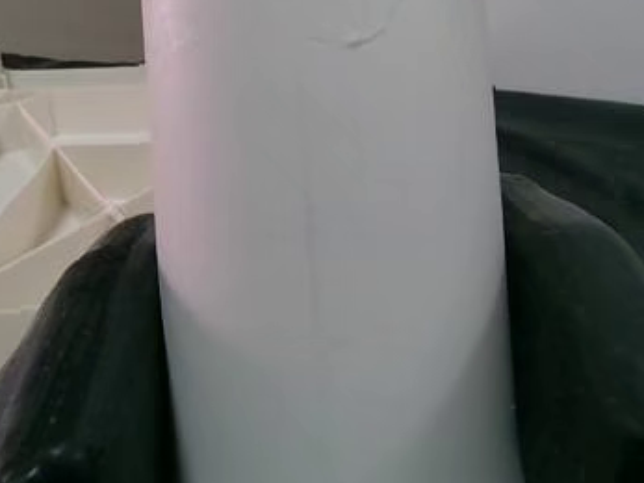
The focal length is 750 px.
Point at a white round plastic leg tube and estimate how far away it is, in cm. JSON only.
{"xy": [329, 197], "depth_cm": 6.7}
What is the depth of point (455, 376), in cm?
6.8
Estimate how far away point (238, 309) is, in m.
0.068
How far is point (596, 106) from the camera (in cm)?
48.6
